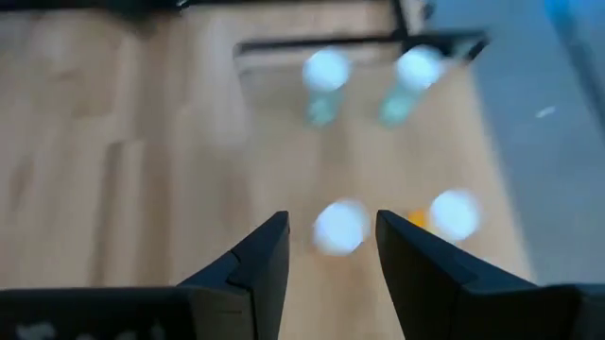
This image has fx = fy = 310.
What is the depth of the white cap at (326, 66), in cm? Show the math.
Real size ≈ 2.8 cm
Edge pixels: (326, 48), (326, 91)
Apparent size = 91 - 48 = 43 px
Distance from the camera = focal length · real size / apparent size = 310 · 2.8 / 43 = 20.2 cm
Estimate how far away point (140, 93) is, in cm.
41.5
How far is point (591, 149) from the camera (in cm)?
133.8
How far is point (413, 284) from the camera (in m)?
0.077
